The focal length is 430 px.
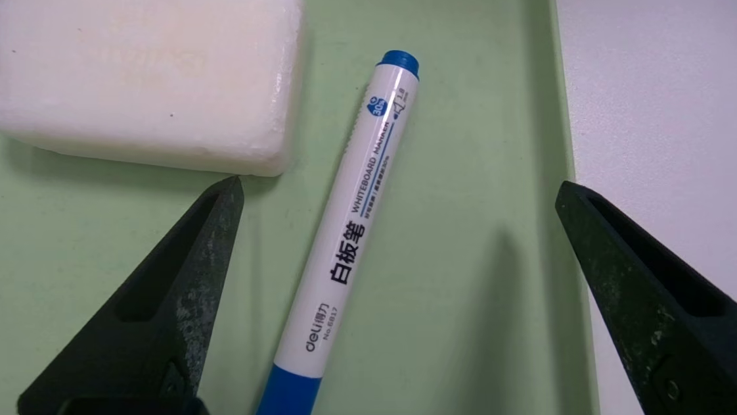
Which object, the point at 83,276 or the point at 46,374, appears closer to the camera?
the point at 46,374

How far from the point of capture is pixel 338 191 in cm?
12.9

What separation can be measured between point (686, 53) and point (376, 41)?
4.84 inches

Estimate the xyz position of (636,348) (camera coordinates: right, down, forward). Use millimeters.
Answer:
(55, 29, 85)

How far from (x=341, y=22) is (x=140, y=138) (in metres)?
0.081

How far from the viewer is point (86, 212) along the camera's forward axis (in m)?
0.135

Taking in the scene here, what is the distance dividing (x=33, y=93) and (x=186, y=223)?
0.201 feet

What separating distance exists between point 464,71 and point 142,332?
132 millimetres

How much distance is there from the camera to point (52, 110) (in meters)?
0.113

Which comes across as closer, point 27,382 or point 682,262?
point 682,262

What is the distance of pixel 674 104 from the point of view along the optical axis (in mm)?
161

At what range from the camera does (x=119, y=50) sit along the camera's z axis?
4.58 inches

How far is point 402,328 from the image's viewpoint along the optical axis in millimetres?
138

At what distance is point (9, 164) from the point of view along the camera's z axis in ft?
0.444

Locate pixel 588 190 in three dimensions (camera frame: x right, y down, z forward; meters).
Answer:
(0.059, -0.005, 0.113)

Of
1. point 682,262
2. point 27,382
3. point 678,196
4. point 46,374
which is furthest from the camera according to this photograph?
point 678,196

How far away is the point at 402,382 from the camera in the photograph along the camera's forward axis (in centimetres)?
13.6

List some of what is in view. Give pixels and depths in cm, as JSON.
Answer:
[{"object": "white block", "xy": [141, 64], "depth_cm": 11.6}, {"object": "blue cap", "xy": [288, 401], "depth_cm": 11.8}]
